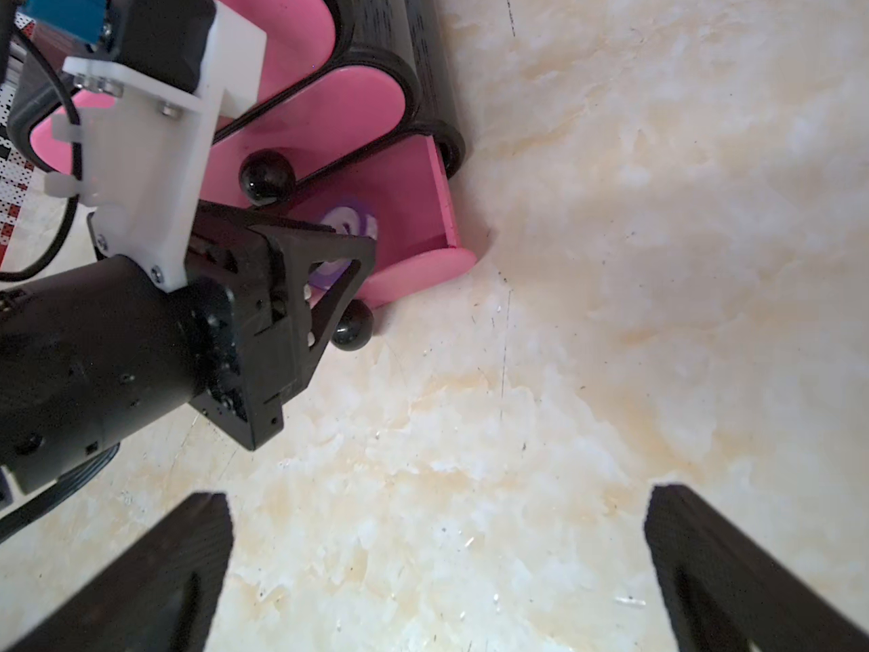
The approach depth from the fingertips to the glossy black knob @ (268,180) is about 7 inches.
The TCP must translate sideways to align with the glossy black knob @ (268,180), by 4 inches left.
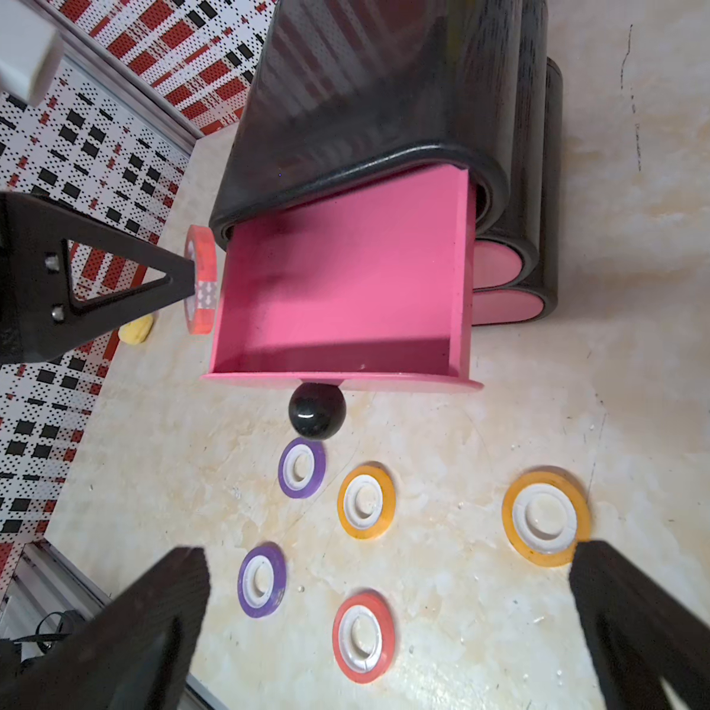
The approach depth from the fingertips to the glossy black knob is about 4 inches.
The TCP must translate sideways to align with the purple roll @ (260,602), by 5 inches left.
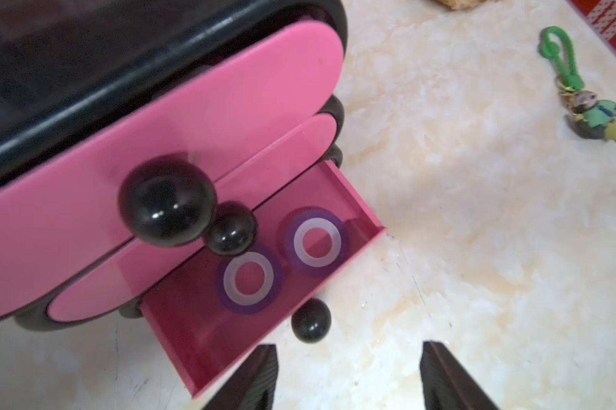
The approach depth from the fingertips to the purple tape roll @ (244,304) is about 4 inches.
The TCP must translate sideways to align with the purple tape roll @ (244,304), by 3 inches left.
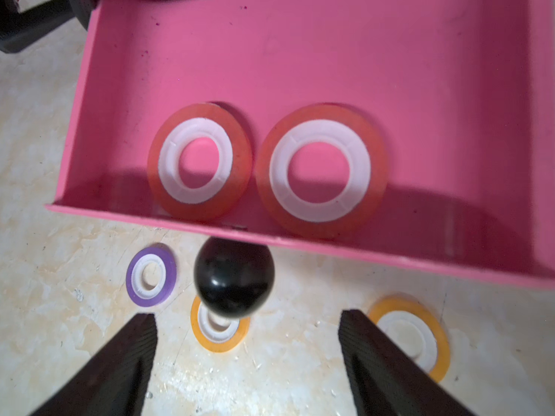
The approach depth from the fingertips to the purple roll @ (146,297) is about 5 inches.
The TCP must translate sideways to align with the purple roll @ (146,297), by 4 inches left.
